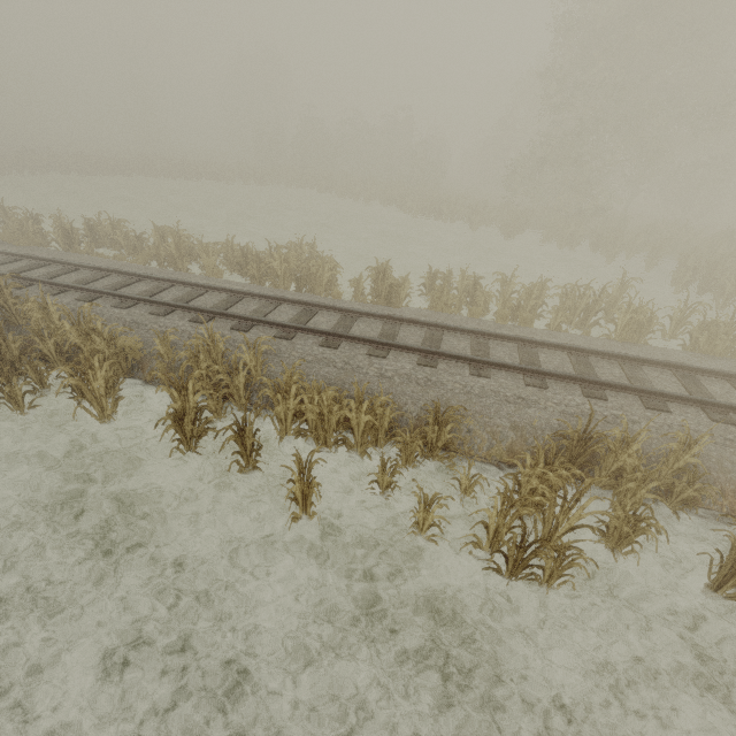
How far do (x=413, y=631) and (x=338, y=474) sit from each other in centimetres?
291

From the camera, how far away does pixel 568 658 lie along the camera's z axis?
4809mm

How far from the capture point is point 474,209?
82.3 ft

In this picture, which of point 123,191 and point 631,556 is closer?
point 631,556

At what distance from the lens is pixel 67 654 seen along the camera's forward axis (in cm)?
450

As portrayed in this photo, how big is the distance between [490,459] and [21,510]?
8208 mm

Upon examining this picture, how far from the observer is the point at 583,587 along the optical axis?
5605 mm

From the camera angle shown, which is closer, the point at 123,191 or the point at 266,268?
the point at 266,268

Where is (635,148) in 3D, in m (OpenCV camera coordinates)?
(16.13, -13.22, 22.20)

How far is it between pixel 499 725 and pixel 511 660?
707 millimetres

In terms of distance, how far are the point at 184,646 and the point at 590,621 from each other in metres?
5.49

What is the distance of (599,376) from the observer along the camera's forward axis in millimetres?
8750

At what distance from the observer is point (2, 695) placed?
4.16 meters

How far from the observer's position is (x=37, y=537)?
571 centimetres

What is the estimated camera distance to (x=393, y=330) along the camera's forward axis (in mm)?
9969

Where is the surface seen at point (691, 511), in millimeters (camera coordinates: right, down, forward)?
(5756, 2546, 6543)

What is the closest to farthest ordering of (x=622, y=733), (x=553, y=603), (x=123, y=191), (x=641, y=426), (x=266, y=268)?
(x=622, y=733) < (x=553, y=603) < (x=641, y=426) < (x=266, y=268) < (x=123, y=191)

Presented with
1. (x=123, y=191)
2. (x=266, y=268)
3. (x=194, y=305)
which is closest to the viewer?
(x=194, y=305)

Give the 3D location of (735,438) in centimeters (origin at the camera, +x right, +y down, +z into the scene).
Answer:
(721, 139, 722)

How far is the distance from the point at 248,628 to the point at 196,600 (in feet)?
2.86

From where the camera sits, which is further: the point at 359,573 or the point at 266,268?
the point at 266,268
